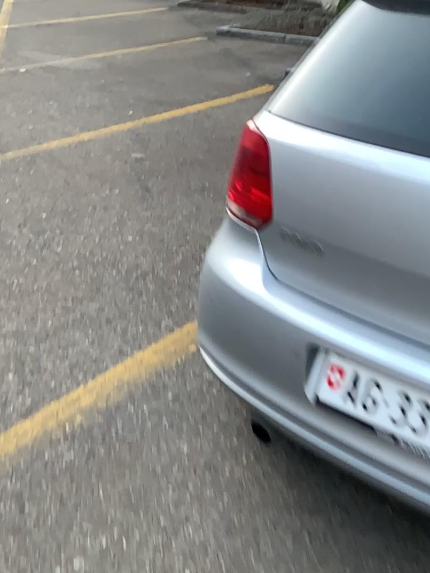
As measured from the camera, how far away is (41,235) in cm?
396

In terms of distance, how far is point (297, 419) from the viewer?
2.19 m

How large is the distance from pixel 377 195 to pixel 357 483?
982 mm

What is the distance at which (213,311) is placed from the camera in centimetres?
219

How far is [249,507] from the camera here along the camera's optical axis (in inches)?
91.7

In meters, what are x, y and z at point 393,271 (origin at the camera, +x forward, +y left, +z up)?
(1.94, -0.40, 0.04)

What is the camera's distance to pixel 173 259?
3.79 m

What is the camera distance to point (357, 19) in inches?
82.8

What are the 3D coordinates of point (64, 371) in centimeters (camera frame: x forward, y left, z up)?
(288, 51, -29)

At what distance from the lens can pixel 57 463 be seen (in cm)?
244

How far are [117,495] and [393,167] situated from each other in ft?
3.81

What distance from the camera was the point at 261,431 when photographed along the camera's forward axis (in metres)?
2.64

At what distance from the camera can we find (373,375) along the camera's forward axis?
73.5 inches

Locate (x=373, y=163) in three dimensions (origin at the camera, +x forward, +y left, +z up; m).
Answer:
(1.84, -0.34, 0.26)
